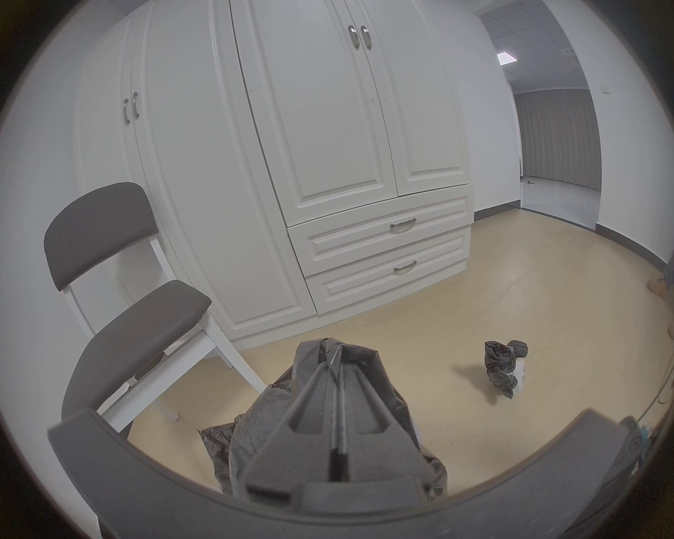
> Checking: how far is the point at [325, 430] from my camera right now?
48 mm.
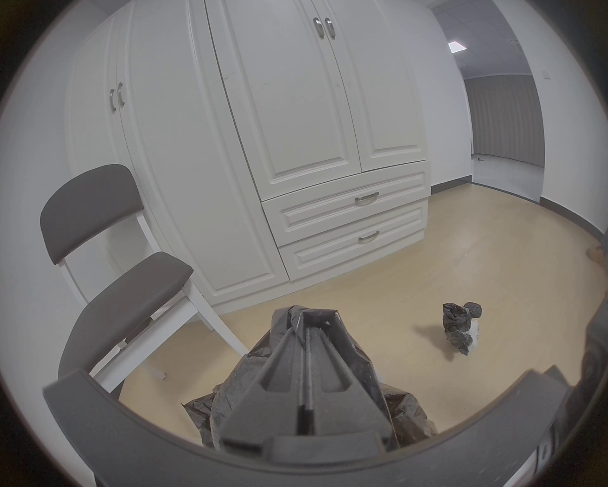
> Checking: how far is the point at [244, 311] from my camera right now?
728 mm.
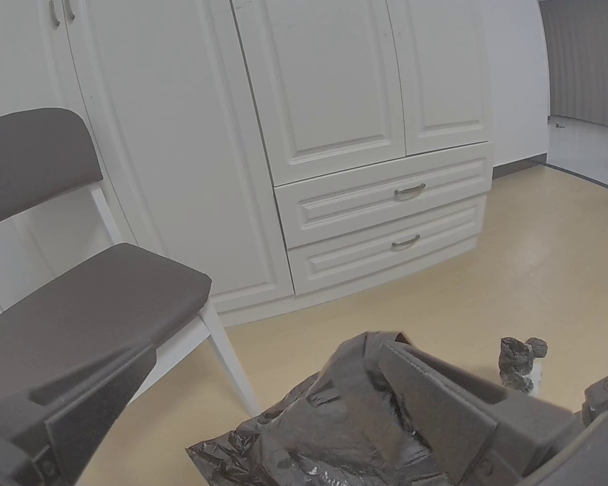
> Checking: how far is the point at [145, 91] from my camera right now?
425 mm.
